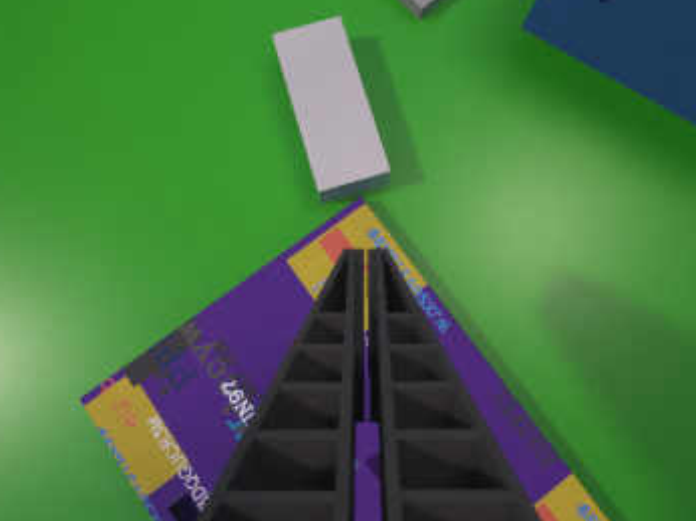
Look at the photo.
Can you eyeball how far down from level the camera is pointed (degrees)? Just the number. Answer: 82
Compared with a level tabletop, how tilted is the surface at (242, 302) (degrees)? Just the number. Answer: 0
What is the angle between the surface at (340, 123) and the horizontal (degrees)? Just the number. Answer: 0
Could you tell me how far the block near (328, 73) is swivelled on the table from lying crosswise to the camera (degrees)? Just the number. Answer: 73
